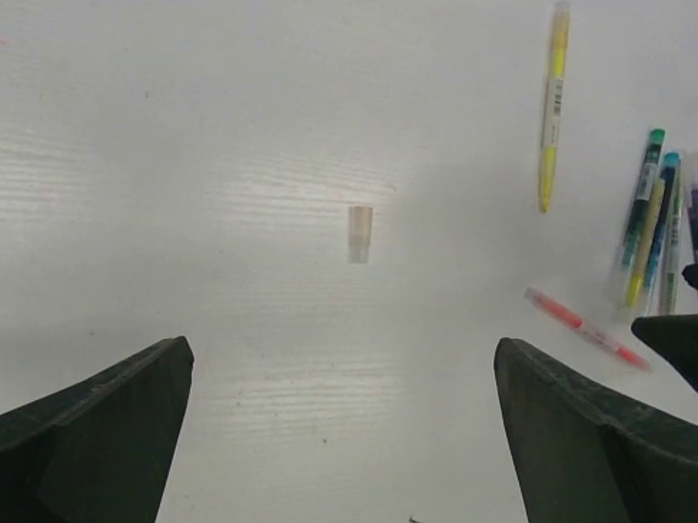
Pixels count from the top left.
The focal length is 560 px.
Question: Is it the case that point column 661, row 289 lies farther from the camera than point column 46, row 16?
Answer: yes

Question: What's the z-distance of point column 571, row 232 from the camera (centimetres)? Reply in plain English.
Answer: I'd say 40.3 cm.

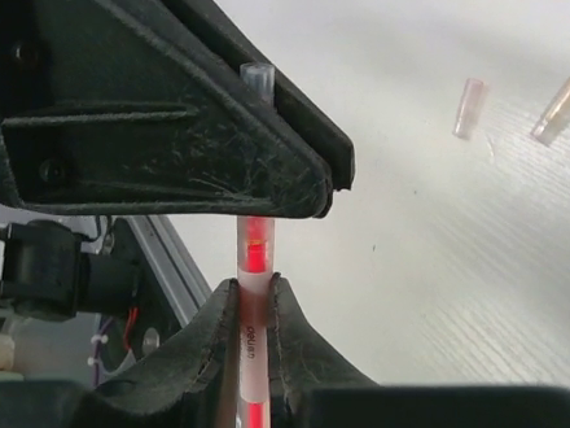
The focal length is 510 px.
Question: Is it the case that point column 338, row 79 lies farther from the camera than point column 36, row 96?
Answer: yes

Question: What's the z-distance of point column 316, row 241 from the camera (centimetres)? Reply in plain English.
Answer: I'd say 36.8 cm.

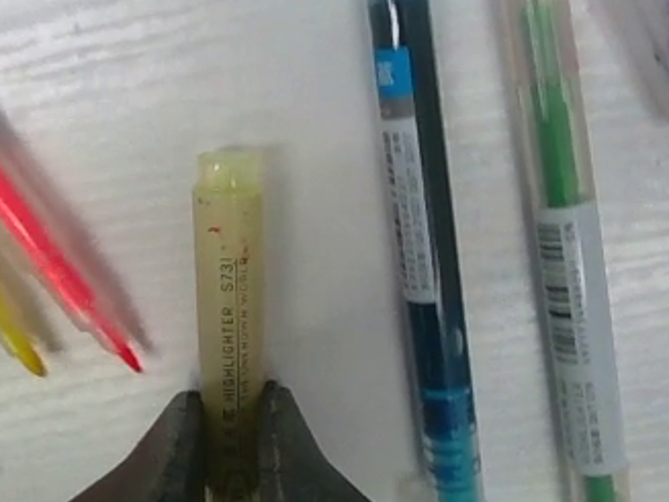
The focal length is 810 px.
Question: What's the z-distance of point column 645, row 236 from the camera (centimetres)? Reply in plain English.
Answer: I'd say 13.7 cm.

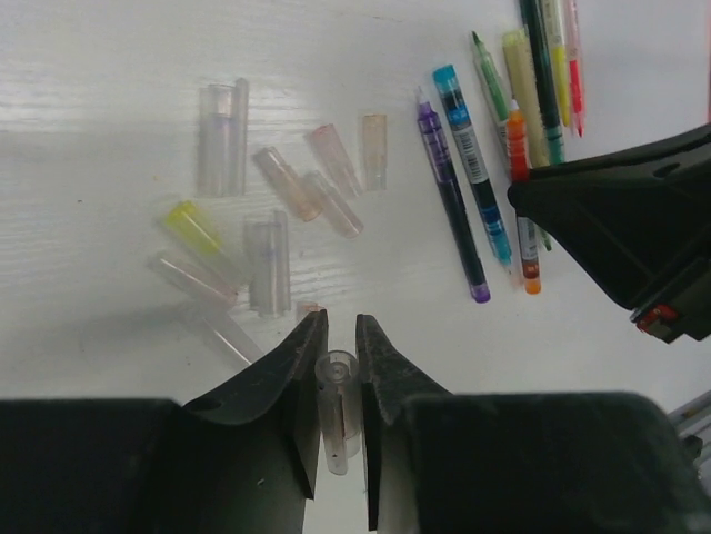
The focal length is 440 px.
Question: What's the z-distance of point column 389, row 240 from the camera (centimetres)? Reply in plain English.
Answer: I'd say 21.2 cm.

